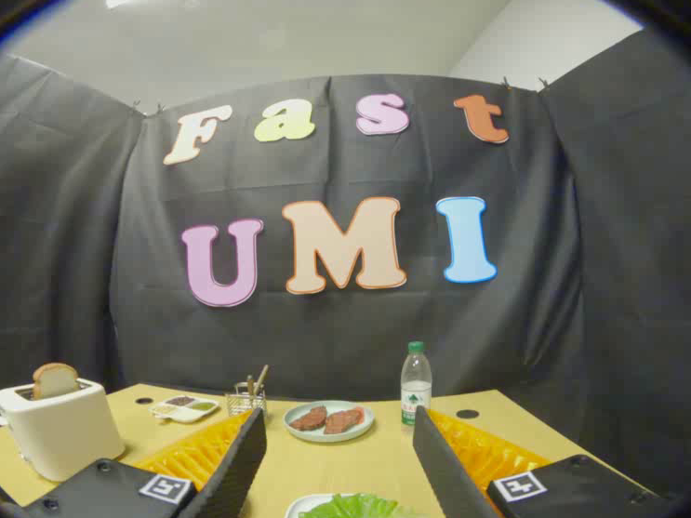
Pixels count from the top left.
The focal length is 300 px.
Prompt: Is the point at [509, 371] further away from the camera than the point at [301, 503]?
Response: yep

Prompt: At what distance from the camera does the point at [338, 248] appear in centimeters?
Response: 98.1 centimetres

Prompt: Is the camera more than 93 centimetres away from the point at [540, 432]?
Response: nope

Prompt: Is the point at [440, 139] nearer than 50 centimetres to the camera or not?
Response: nope

